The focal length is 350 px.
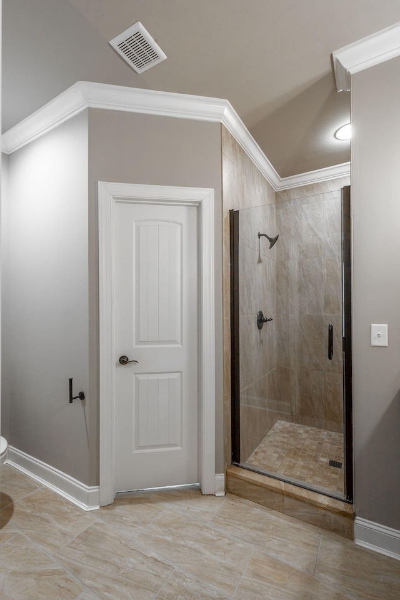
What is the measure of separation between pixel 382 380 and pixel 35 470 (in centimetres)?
243

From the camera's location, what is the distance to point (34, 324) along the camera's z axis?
2.66 meters

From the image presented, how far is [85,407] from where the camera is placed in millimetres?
2281

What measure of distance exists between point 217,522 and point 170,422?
25.8 inches

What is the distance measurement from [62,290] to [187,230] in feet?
3.14

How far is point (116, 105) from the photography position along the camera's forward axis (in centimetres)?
228

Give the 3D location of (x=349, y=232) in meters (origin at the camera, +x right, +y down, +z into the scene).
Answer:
(0.86, -0.39, 2.03)

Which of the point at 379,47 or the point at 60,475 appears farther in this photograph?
the point at 60,475

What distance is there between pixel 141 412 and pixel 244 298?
1076mm

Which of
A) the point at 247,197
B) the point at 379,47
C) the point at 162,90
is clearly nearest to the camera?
the point at 379,47

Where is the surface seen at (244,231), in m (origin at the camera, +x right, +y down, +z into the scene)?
(0.32, -0.50, 2.56)

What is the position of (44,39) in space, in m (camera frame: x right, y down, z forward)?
(-0.82, -1.37, 1.86)

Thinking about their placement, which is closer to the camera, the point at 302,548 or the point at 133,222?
the point at 302,548

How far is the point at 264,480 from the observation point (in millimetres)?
2277

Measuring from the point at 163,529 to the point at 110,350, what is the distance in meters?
1.08

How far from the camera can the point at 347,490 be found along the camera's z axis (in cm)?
202

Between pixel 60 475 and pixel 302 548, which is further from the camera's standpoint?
pixel 60 475

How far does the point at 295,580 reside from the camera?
5.53 ft

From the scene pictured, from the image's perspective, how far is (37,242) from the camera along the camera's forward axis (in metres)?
2.62

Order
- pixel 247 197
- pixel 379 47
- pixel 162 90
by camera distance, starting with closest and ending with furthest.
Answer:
pixel 379 47
pixel 162 90
pixel 247 197

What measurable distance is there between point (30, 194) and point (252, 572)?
2.80 meters

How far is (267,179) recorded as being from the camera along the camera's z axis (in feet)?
11.6

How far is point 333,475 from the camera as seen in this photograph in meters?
2.23
